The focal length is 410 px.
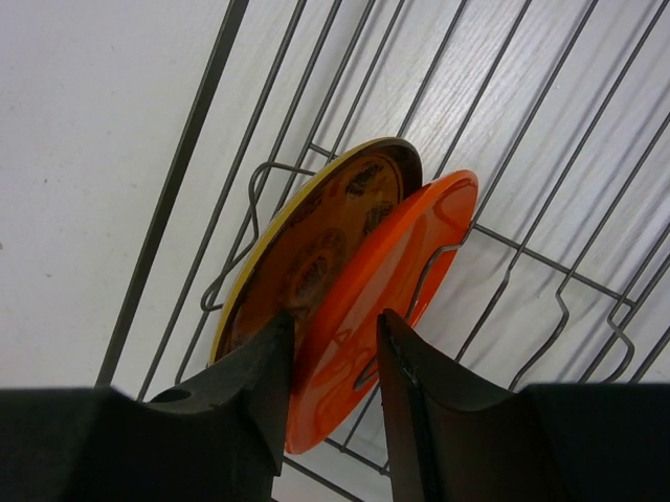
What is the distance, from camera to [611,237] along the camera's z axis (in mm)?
237

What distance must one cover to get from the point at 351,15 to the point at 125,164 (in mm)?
183

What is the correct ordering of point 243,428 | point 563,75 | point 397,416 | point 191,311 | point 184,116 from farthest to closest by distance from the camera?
point 191,311 > point 184,116 > point 563,75 > point 397,416 > point 243,428

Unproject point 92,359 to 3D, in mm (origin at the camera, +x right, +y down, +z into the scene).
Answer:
(-194, 83, 319)

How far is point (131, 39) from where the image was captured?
0.897 ft

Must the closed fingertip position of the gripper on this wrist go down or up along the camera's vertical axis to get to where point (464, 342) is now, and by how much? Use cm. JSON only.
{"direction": "down", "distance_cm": 3.3}

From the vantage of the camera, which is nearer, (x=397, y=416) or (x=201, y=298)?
(x=397, y=416)

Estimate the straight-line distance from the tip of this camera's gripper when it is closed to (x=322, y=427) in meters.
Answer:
0.060

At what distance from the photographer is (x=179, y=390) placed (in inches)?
3.08

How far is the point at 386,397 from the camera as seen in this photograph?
11.9cm

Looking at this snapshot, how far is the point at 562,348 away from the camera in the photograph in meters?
0.251

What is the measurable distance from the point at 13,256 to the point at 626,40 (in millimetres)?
438

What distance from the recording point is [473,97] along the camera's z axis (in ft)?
0.784

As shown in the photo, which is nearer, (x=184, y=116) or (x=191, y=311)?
(x=184, y=116)

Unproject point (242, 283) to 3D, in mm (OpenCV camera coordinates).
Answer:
(-31, 10, 132)

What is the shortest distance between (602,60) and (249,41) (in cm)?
20.6

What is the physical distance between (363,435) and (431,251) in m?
0.160

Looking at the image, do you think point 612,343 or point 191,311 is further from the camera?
point 191,311

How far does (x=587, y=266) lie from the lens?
241 millimetres

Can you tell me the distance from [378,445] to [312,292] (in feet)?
0.553

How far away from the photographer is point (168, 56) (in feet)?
0.887

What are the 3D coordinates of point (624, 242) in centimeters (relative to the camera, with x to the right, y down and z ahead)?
(16.5, -0.7, 23.6)

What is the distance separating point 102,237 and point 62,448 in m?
0.312

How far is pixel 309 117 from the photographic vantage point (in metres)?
0.258

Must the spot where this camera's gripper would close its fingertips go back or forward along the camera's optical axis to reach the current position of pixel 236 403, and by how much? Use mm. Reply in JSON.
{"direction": "back", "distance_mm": 79}

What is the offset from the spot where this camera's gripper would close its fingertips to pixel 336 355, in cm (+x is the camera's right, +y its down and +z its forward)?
(0.1, 1.3, -0.1)

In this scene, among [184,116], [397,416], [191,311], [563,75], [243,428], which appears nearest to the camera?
[243,428]
